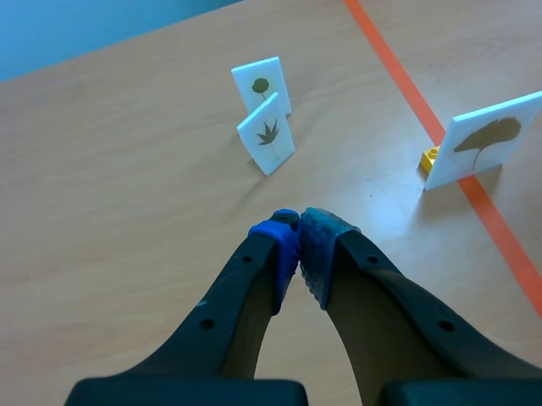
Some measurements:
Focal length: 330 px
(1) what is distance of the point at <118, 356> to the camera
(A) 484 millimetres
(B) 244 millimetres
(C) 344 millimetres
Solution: (C)
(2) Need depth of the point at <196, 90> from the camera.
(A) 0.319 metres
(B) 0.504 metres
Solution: (B)
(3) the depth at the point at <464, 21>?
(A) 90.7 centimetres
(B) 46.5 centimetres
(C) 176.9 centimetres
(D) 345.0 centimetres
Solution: (B)
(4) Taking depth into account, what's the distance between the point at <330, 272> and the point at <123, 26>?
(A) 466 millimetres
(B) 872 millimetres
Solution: (B)
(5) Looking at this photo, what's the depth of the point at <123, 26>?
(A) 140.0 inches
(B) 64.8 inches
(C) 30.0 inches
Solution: (C)
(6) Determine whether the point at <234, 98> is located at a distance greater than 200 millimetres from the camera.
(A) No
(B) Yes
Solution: (B)
